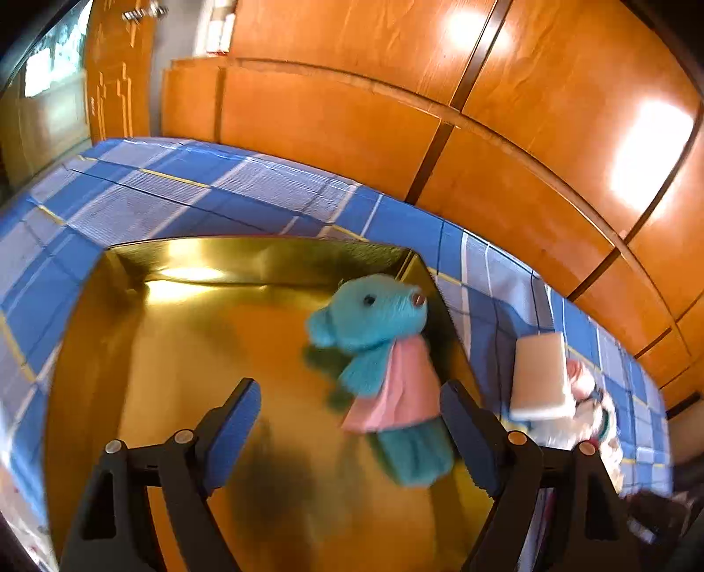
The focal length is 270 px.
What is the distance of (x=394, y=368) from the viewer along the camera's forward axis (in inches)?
6.44

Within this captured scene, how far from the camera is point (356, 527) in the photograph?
13.4cm

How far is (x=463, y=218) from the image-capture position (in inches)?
15.65

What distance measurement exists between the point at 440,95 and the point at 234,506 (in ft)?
1.57

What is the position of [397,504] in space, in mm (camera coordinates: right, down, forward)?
(33, 137, 148)

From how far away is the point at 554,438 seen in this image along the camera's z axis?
184 millimetres

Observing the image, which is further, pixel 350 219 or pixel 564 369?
pixel 350 219

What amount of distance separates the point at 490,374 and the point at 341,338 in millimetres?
160

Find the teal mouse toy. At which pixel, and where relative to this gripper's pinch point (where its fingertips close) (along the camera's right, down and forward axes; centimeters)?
(383,352), offset (2.1, -0.7, 3.6)

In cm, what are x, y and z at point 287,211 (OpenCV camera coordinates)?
(-7.3, -11.2, 29.8)

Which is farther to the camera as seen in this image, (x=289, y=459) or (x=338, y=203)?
(x=338, y=203)

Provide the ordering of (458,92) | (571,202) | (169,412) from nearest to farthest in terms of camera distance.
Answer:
(169,412) < (458,92) < (571,202)

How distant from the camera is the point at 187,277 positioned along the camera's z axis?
204 millimetres

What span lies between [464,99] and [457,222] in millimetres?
205

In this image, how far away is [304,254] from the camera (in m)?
0.21

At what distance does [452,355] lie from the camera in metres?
0.18

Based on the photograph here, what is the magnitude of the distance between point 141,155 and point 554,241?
0.75 meters

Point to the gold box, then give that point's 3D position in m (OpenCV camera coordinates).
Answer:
(131, 352), at (-0.171, 0.035, 0.158)

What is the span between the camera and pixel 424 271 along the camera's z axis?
215mm
